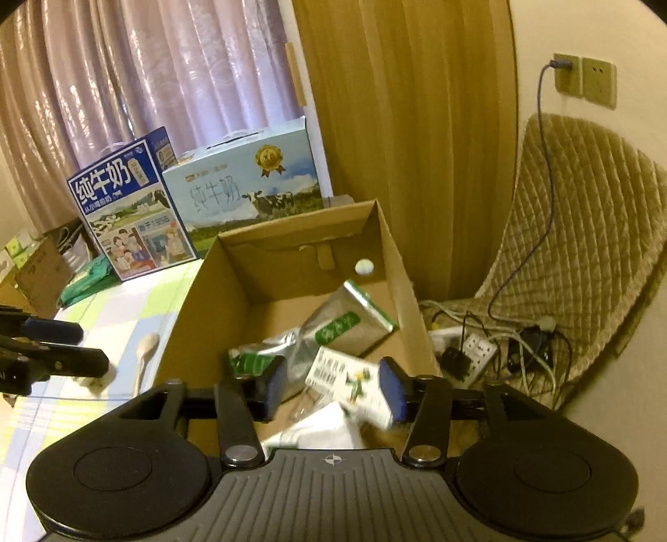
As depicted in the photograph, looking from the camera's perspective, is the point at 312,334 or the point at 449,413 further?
the point at 312,334

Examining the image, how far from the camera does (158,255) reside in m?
0.583

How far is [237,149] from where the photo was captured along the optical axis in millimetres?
470

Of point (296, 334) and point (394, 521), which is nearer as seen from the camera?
point (394, 521)

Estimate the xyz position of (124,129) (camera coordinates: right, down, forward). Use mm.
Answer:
(-987, -759, 1106)

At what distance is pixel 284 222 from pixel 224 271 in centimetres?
10.0

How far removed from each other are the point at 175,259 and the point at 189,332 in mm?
378

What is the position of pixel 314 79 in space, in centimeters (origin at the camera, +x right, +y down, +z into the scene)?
(-3.3, -41.7, 52.1)

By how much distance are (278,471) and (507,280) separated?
2.560 ft

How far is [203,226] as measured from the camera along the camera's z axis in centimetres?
55.4

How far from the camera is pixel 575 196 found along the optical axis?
1.434 ft

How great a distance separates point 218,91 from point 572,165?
1.357 meters

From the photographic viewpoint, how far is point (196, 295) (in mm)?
310

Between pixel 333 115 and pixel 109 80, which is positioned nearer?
pixel 333 115

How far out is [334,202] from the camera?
2.141 ft

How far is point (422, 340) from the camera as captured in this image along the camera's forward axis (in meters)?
0.212

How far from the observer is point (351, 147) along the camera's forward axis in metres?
0.623

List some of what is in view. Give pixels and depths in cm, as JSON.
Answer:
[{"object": "silver-green foil pouch", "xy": [334, 329], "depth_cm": 34.0}, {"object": "power strip", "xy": [475, 346], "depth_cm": 66.4}, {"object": "pale spoon", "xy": [146, 350], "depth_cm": 41.6}, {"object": "open cardboard box", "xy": [196, 309], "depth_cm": 30.6}, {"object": "quilted chair", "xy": [584, 234], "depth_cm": 43.3}, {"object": "white ointment carton", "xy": [350, 384], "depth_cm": 23.9}]
